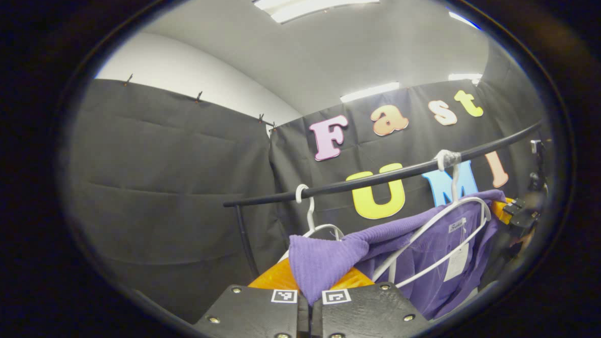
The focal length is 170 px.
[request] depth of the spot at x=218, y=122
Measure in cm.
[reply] around 102.6 centimeters
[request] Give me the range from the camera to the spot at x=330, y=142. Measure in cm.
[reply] around 110.0 centimeters
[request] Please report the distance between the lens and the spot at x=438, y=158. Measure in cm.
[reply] around 18.7 centimeters
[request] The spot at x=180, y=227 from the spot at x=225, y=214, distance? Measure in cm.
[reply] around 28.3 centimeters
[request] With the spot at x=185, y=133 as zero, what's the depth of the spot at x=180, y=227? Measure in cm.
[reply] around -20.8 centimeters
